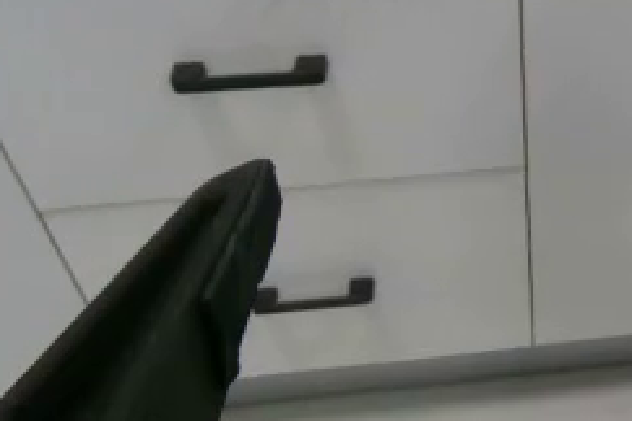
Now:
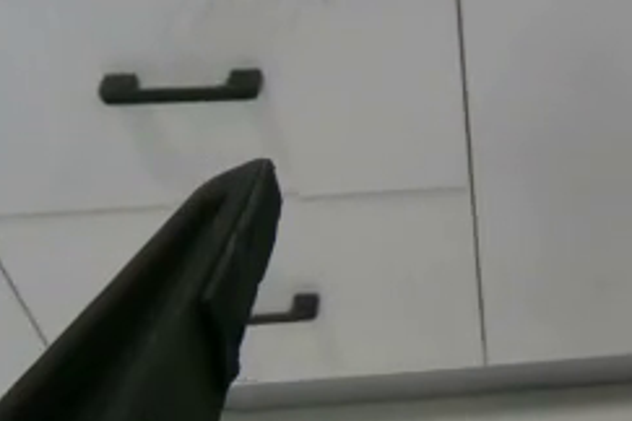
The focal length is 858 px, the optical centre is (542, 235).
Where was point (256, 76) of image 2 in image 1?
[321, 62]
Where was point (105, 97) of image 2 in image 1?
[175, 85]
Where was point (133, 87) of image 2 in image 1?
[202, 74]
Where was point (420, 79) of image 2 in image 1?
[480, 61]
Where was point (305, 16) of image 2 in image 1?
[371, 1]
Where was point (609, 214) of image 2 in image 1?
out of view
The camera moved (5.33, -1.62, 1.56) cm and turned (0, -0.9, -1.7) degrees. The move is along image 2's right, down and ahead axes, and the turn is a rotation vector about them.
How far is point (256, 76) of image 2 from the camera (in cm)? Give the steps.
In image 1: (321, 62)
Lens distortion: small
Corrected for the turn = (321, 62) rotated by (0, 0.9, 1.7) degrees = (341, 56)
Parallax in x = 341 − 256 = 85 px
Pixels from centre = 341 − 542 = -201 px
Depth = (focal length × move right − pixels from centre × move ahead) / parallax = (858 × 5.33 − (-201) × 1.56) / 85 = (4573.14 − (-313.56)) / 85 = 4886.7 / 85 = 57.5 cm
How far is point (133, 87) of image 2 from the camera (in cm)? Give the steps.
In image 1: (202, 74)
Lens distortion: small
Corrected for the turn = (202, 74) rotated by (0, 0.9, 1.7) degrees = (222, 65)
Parallax in x = 222 − 133 = 89 px
Pixels from centre = 222 − 542 = -320 px
Depth = (focal length × move right − pixels from centre × move ahead) / parallax = (858 × 5.33 − (-320) × 1.56) / 89 = (4573.14 − (-499.2)) / 89 = 5072.34 / 89 = 57.0 cm
